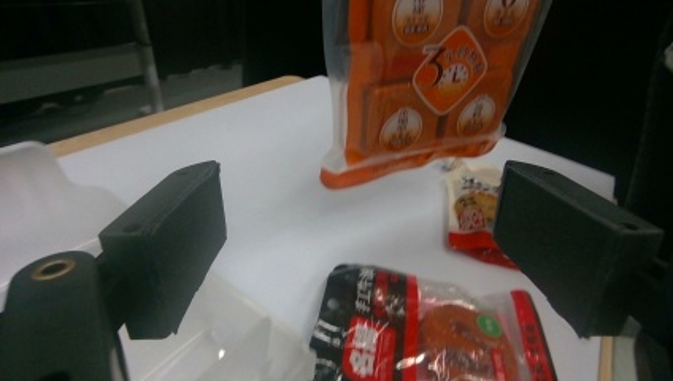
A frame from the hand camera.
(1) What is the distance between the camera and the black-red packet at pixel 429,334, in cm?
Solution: I'd estimate 22.4 cm.
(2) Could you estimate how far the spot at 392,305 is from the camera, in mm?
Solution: The depth is 246 mm.
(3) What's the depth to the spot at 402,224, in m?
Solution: Around 0.341 m.
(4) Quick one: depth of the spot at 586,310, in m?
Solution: Roughly 0.073 m from the viewpoint.
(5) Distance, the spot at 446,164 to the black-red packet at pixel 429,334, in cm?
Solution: My estimate is 25.3 cm.
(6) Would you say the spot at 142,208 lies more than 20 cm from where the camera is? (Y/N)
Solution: N
